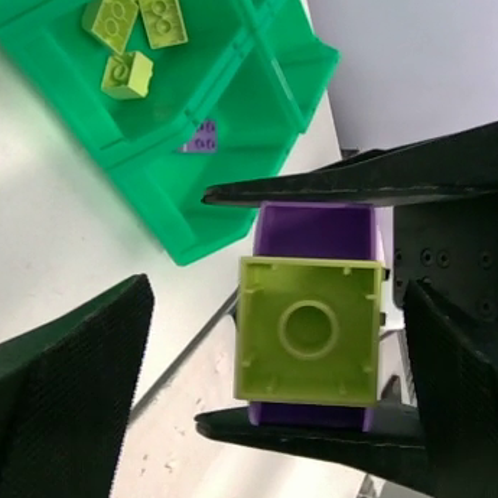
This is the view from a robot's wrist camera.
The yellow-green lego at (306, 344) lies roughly two centimetres from the fingertips.
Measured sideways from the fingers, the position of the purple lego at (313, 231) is one centimetre right.
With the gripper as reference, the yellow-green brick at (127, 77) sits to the left.
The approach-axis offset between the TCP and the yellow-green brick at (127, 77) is twenty-eight centimetres.
